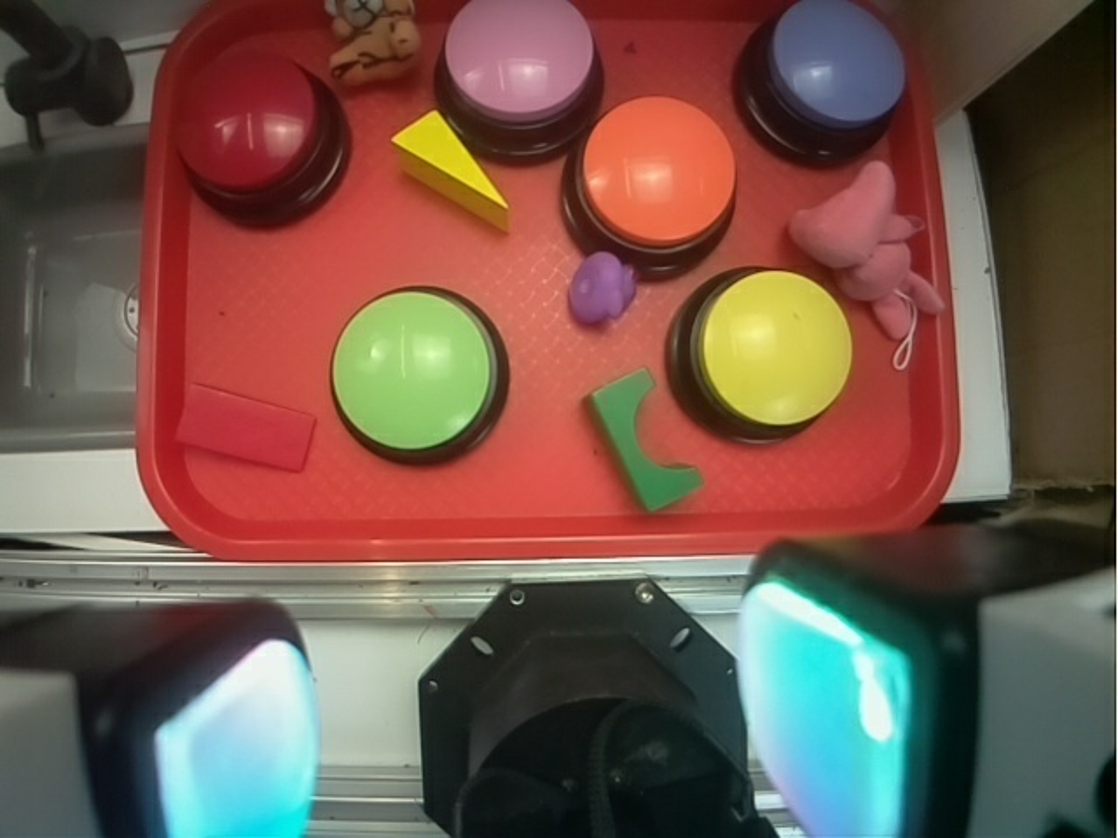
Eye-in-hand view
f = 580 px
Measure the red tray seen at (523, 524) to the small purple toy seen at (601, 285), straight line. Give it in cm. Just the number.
12.0
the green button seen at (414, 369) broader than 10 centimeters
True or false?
false
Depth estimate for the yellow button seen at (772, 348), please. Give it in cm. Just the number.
25.1
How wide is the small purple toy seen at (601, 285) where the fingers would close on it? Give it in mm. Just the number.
30
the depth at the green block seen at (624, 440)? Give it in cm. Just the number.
25.9
